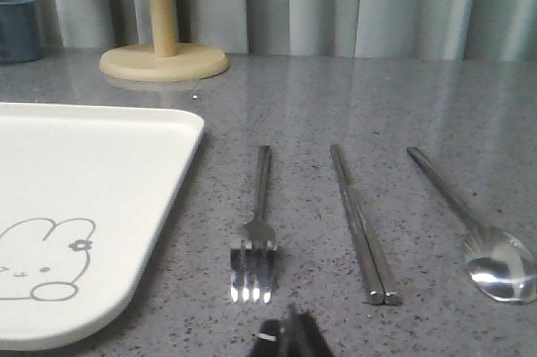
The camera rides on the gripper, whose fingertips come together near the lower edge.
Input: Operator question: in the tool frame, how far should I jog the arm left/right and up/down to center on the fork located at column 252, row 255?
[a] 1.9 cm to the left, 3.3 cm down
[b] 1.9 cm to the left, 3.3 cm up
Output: a
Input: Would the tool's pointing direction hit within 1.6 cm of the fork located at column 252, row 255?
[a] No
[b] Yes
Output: a
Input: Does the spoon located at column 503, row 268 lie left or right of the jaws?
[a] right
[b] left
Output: a
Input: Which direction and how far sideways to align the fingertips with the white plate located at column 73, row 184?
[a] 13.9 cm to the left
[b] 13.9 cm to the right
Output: a
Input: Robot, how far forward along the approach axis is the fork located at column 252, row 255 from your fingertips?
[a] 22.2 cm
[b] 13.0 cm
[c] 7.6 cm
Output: b
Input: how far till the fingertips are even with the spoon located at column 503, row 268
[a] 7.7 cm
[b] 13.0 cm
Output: b
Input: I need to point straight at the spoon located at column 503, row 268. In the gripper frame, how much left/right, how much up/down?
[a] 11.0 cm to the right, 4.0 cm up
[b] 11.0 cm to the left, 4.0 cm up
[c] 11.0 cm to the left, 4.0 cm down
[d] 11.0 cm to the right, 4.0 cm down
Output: d
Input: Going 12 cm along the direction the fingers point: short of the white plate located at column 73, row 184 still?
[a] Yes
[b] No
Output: a
